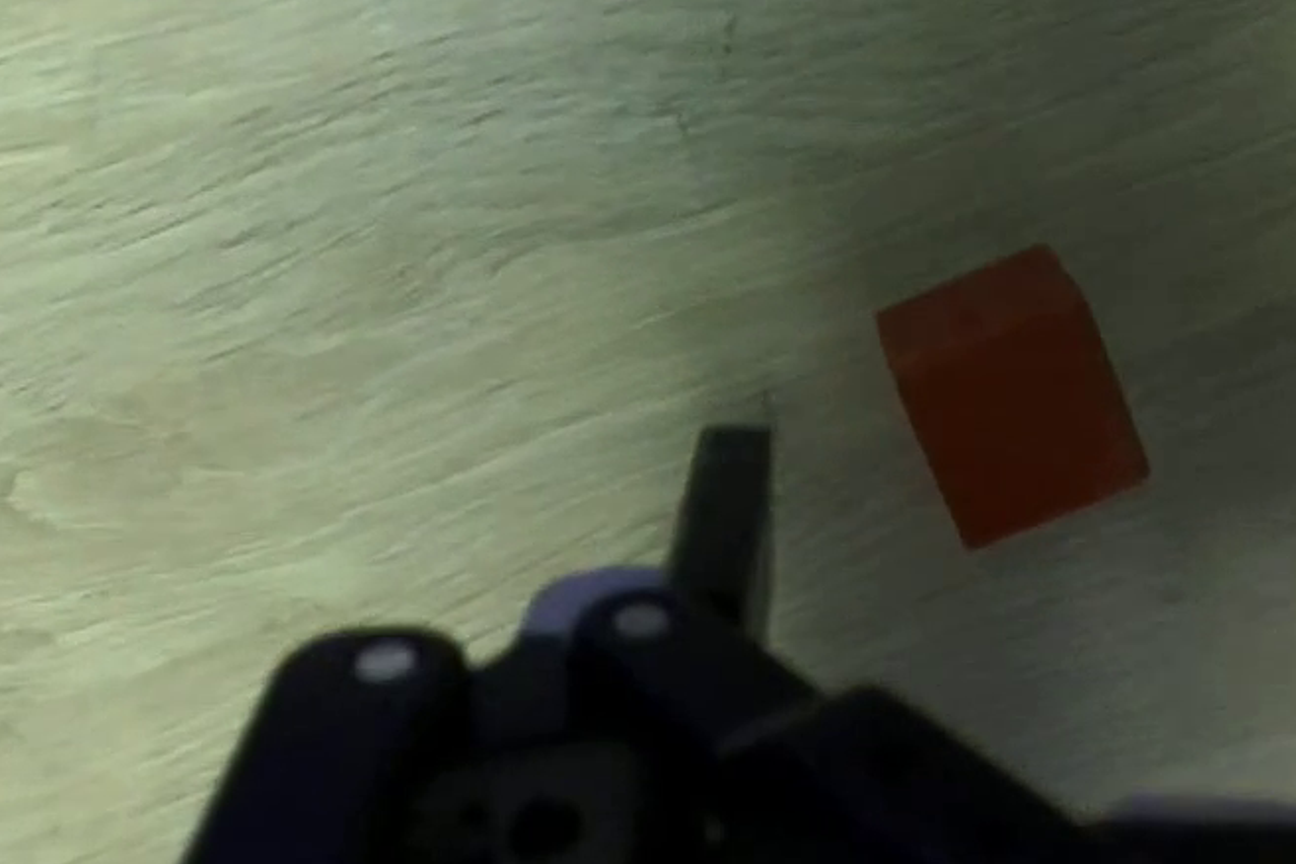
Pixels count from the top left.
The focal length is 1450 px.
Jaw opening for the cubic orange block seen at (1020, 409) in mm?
39

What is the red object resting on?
The red object is resting on a pale surface with a wood-grain look.

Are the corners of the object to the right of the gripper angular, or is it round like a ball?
It is a boxy block with angular corners.

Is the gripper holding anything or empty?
It is empty.

